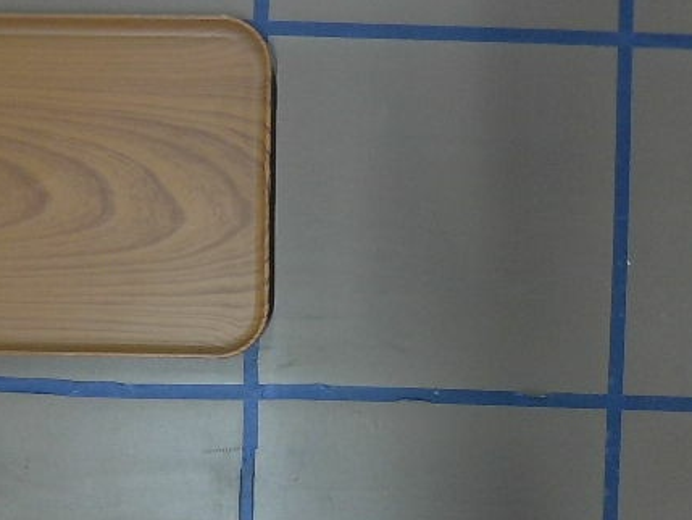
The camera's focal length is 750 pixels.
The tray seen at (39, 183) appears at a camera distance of 49.8 centimeters.
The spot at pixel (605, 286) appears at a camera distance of 50.2 centimeters.
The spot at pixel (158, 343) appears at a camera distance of 49.3 centimeters.
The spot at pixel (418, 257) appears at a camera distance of 50.1 centimeters.
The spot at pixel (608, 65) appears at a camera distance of 50.9 centimeters.
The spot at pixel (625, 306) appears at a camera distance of 50.1 centimeters.
